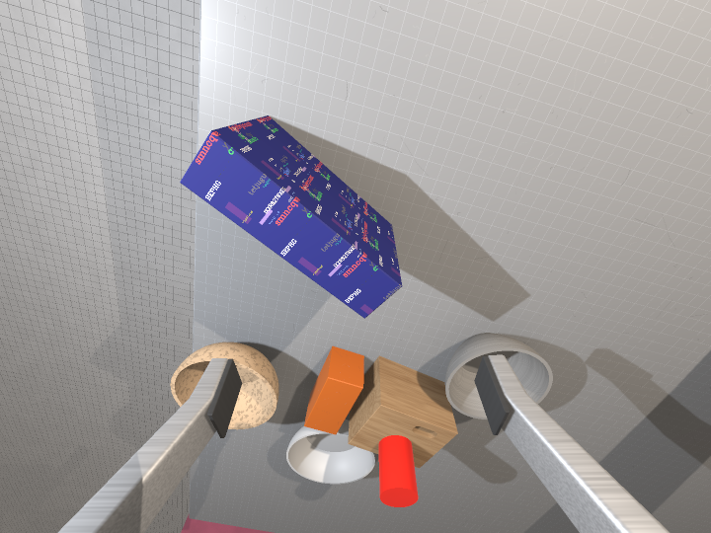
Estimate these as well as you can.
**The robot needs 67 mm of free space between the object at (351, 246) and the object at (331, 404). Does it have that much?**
Yes

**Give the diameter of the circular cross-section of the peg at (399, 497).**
Around 38 mm

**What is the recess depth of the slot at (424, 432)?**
Around 6 mm

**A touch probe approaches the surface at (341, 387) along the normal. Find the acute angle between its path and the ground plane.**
Around 89°

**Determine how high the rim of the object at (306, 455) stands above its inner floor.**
Around 34 mm

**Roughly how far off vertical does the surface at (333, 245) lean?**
Around 90°

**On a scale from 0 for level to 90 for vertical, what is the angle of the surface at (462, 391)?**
Around 65°

